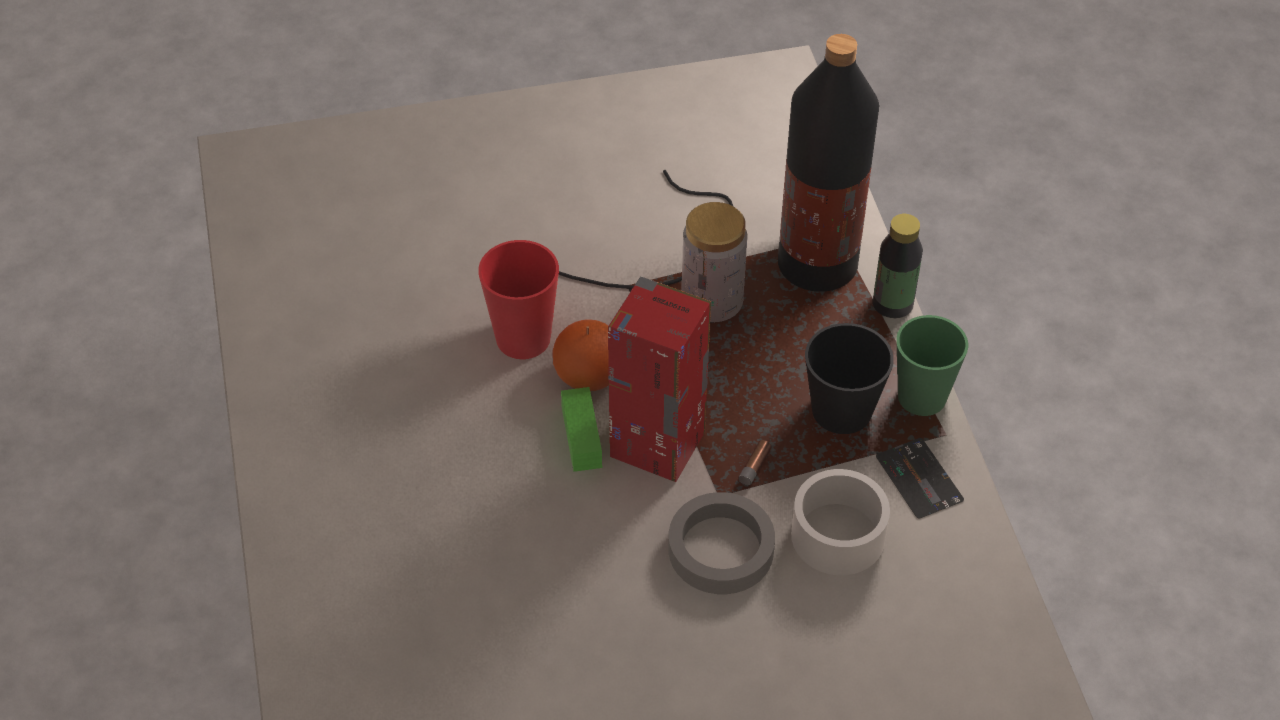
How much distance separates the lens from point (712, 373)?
199.0 cm

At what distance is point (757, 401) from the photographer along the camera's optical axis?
196.6cm

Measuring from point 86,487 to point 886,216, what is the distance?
1.325m

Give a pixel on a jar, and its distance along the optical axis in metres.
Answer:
(715,257), 1.951 metres

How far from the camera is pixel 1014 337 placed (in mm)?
2962

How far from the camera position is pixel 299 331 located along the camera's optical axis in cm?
202.6

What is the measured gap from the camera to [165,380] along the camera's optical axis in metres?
2.903

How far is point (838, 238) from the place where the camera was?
6.565 feet

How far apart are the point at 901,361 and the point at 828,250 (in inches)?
6.76

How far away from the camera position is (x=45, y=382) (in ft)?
9.515

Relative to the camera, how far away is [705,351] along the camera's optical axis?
6.003 feet

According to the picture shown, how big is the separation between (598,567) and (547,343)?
0.281m

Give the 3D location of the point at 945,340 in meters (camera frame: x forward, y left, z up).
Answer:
(1.937, -0.309, 0.020)

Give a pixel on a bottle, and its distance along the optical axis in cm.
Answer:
[827,171], 192.4 cm

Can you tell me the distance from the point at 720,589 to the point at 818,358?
0.271 metres

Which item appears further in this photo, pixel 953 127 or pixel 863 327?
pixel 953 127

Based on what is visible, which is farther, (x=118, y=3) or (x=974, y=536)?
(x=118, y=3)

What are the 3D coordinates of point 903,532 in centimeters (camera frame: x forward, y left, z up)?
(186.3, -25.7, -16.8)

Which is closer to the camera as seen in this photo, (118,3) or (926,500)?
(926,500)
